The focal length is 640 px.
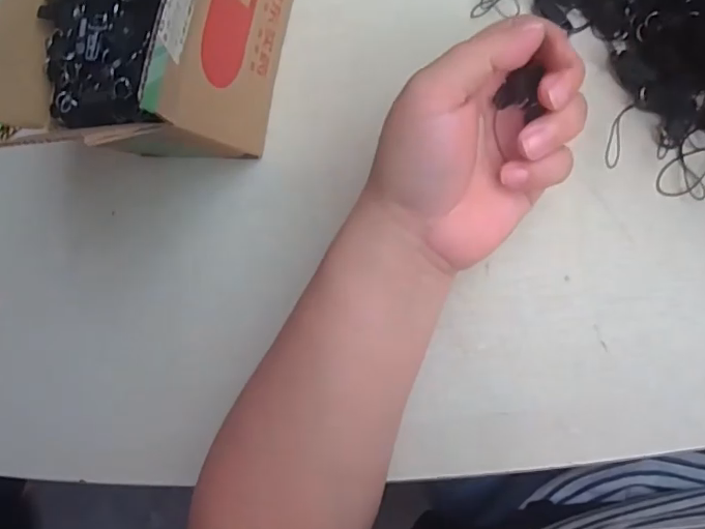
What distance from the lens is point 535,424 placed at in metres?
0.300

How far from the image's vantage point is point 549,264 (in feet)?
0.989

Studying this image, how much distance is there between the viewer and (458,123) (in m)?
0.239

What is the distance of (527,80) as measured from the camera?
24.5 cm

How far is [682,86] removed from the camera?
268mm

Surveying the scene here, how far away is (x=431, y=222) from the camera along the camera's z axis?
0.834ft

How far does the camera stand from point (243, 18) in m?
0.322

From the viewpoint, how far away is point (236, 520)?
29.1 cm

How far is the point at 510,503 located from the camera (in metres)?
0.417

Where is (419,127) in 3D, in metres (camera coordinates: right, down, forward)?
(0.024, -0.052, 0.242)
